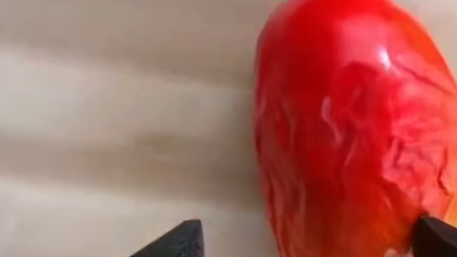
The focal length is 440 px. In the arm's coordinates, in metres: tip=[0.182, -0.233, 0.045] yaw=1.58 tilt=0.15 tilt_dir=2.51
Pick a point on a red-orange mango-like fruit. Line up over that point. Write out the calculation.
Red-orange mango-like fruit: pixel (365, 167)
Spot straight below the gripper: (317, 234)
Error right in the picture ≈ 0.010 m
Error up in the picture ≈ 0.018 m
Picture right, in the arm's axes = (cos(yaw), sin(yaw)) = (cos(1.58), sin(1.58)) = (-0.009, 1.000)
Picture up, in the arm's axes = (-sin(yaw), cos(yaw)) = (-1.000, -0.009)
Move = error right × picture right + error up × picture up = 0.010 × (-0.009, 1.000) + 0.018 × (-1.000, -0.009) = (-0.018, 0.010) m
Target = tip + move = (0.182, -0.233) + (-0.018, 0.010) = (0.164, -0.223) m
Length of the move = √((-0.018)² + 0.010²) = 0.021 m
Lined up before the move (within 0.02 m)? 0.021 ≥ 0.02, so no
